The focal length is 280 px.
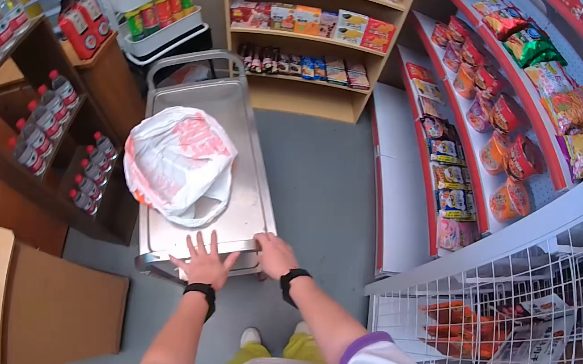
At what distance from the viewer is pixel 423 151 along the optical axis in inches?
51.60

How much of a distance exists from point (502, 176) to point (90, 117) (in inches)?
67.48

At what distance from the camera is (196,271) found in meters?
0.517

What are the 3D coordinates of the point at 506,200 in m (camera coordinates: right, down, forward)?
(0.699, 0.027, 0.682)

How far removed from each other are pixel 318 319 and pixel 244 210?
0.505 m

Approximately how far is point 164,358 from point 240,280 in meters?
1.343

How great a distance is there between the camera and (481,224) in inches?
29.63

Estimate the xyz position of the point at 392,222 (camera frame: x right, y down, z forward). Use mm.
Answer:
(585, 215, 1488)

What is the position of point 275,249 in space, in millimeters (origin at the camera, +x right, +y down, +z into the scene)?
(-33, 141, 563)

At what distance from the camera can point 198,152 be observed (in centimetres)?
87.6

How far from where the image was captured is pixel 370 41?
143.6 centimetres

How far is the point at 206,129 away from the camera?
924 millimetres

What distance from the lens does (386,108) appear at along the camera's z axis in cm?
187.9

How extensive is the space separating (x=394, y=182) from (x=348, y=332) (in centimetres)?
137.9

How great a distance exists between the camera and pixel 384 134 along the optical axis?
1.843 metres

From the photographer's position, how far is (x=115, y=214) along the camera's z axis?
4.007 ft
